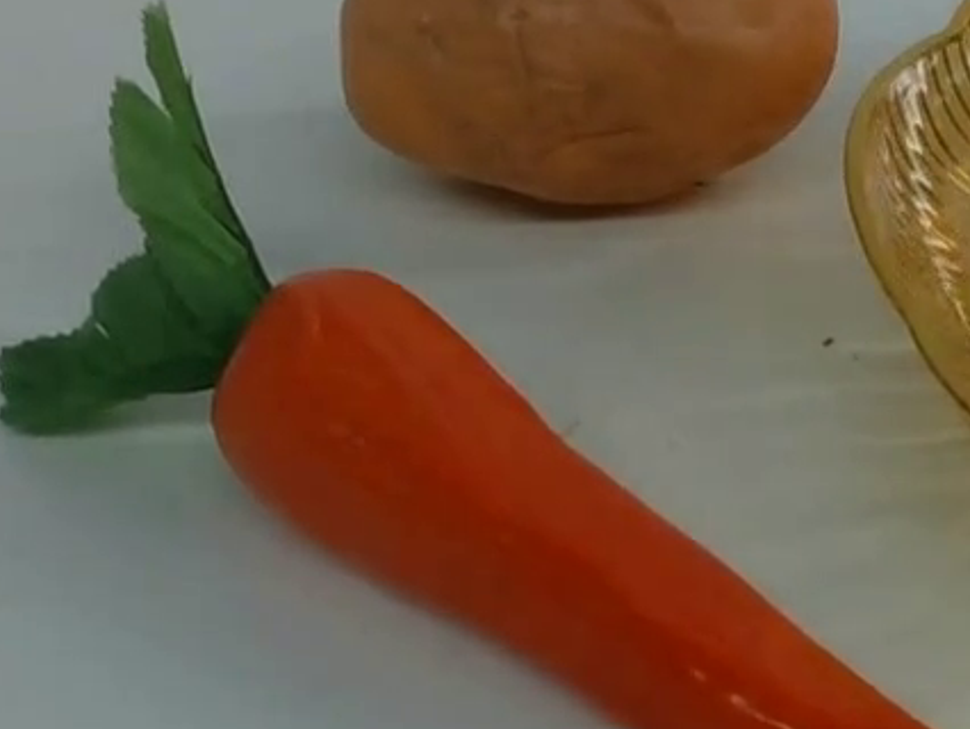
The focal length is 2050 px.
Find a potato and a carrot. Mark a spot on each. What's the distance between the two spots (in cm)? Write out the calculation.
Potato: at (593, 17), depth ≈ 36.3 cm
Carrot: at (390, 443), depth ≈ 30.0 cm
Offset in the image plane ≈ 8.6 cm
Depth offset = 36.3 − 30.0 = 6.3 cm
Distance = √(offset in the image plane² + depth offset²) = √(8.6² + 6.3²) = 10.7 cm
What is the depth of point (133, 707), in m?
0.30
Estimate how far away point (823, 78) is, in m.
0.39
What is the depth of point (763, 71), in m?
0.37
